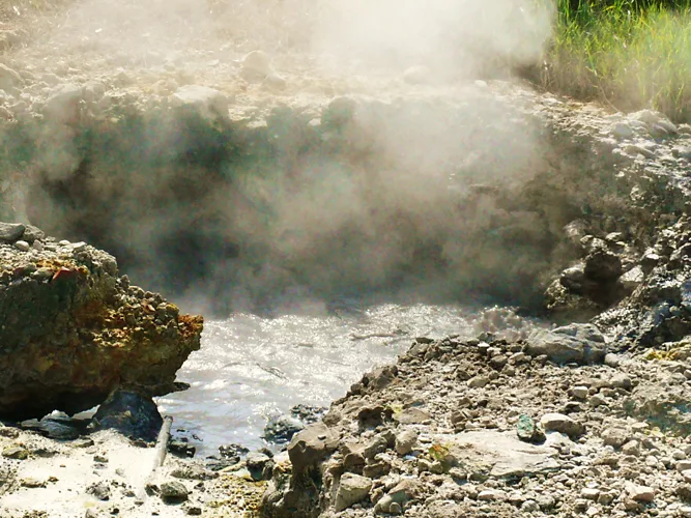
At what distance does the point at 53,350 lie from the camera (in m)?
4.36

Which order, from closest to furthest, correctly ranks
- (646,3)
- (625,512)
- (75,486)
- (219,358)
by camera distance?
1. (625,512)
2. (75,486)
3. (219,358)
4. (646,3)

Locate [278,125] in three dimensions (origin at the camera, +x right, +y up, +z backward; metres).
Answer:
(-0.31, 0.61, -5.89)

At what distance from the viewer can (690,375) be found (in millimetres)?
4088

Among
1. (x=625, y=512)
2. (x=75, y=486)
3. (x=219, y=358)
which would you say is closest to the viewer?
(x=625, y=512)

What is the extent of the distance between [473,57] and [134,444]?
10.3 ft

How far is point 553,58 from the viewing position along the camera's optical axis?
252 inches

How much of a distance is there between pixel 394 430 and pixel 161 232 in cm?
264

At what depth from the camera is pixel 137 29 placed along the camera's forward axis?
673 cm

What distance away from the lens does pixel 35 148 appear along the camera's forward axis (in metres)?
5.59

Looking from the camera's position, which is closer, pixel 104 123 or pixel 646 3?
pixel 104 123

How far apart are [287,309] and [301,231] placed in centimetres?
50

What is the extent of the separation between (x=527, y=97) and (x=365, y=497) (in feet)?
10.2

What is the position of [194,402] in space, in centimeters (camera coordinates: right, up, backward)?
(-57, -55, -487)

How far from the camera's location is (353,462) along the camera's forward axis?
356 centimetres

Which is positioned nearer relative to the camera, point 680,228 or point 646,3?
point 680,228

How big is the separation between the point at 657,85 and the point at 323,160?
159 centimetres

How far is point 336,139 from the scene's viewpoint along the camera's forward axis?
5.90 metres

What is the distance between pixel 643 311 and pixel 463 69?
2.02 m

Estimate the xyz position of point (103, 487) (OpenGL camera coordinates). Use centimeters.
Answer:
(-73, -69, -383)

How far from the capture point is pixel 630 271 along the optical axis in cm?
533

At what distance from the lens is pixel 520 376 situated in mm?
4141
